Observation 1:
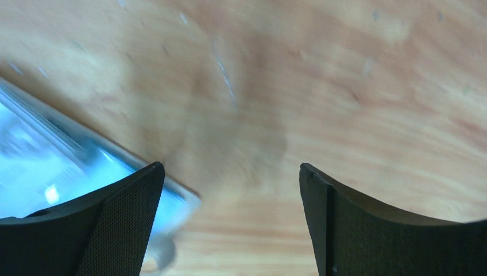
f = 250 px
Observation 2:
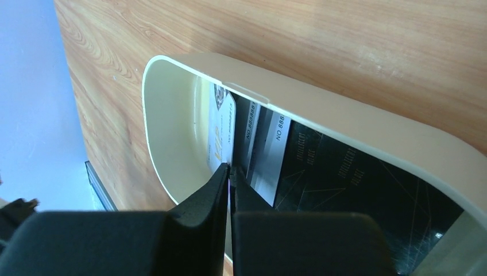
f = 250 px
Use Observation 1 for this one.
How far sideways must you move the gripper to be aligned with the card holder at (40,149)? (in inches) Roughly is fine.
left by 4
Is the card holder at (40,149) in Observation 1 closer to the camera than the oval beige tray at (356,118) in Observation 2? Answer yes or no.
no
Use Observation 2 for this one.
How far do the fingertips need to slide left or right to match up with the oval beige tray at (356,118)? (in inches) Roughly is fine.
right by 2
